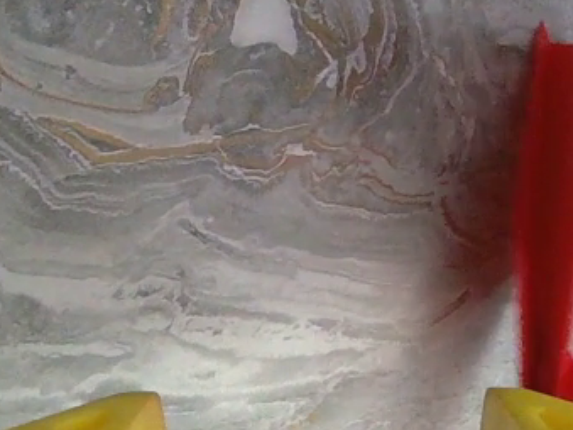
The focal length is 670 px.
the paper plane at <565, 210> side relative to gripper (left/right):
right
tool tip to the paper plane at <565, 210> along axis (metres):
0.154
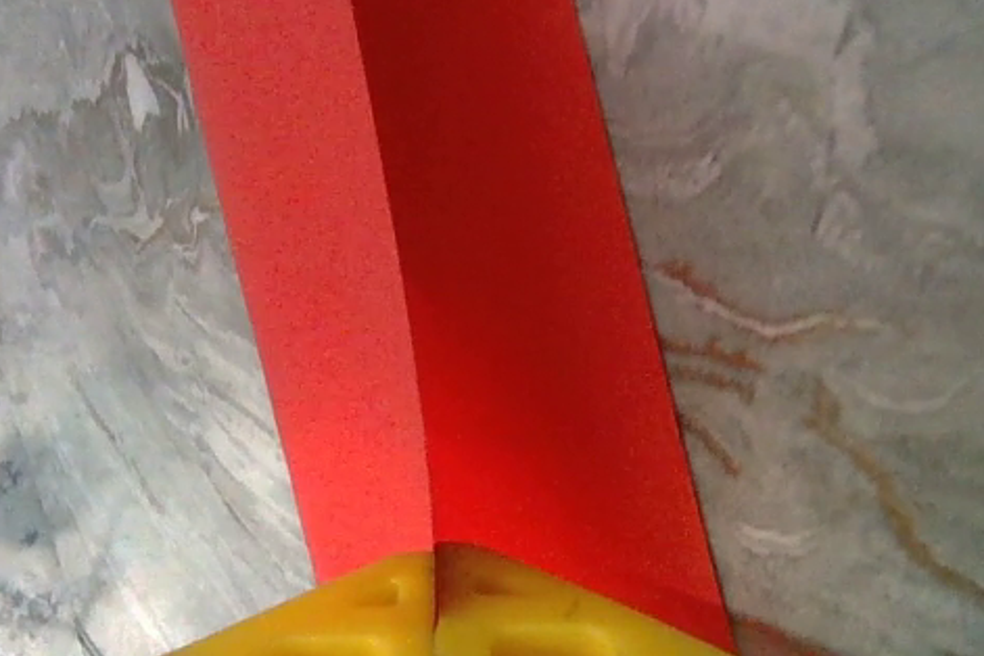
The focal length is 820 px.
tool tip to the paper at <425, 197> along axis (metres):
0.013
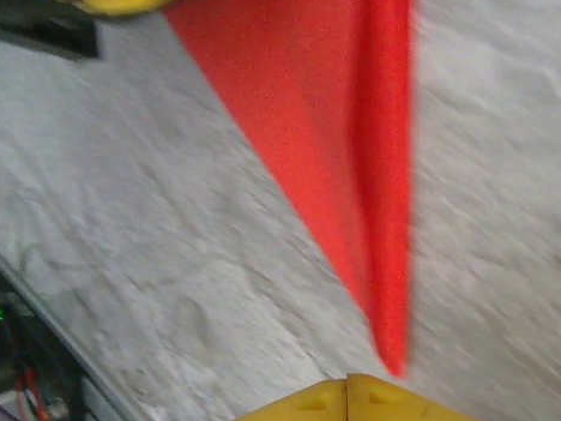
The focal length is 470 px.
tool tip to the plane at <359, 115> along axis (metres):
0.040
